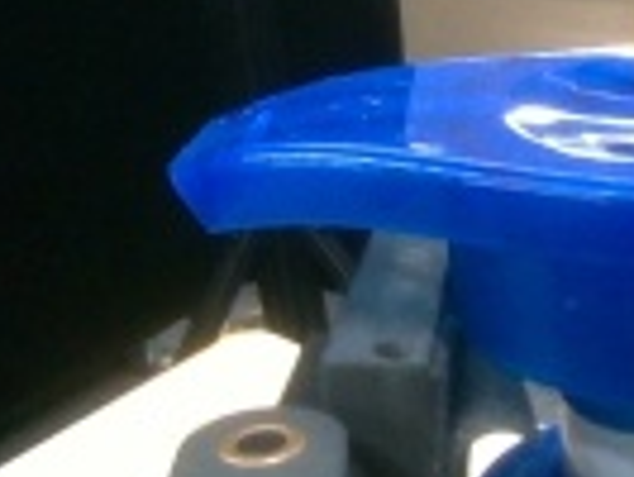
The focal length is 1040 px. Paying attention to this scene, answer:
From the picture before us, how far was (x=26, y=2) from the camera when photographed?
1390 mm

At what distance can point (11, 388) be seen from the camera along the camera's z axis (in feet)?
5.068

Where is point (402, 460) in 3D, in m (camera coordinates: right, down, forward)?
(0.006, 0.016, 0.074)

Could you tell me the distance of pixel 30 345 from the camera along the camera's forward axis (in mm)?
1540

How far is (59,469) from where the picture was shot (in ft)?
2.134

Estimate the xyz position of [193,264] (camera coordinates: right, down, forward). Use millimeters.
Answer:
(-179, 39, 1664)

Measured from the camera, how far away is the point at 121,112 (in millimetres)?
1514

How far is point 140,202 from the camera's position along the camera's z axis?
1575mm

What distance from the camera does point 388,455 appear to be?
7.5 cm

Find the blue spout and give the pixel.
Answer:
[564,169]

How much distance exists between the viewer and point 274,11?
1518 millimetres
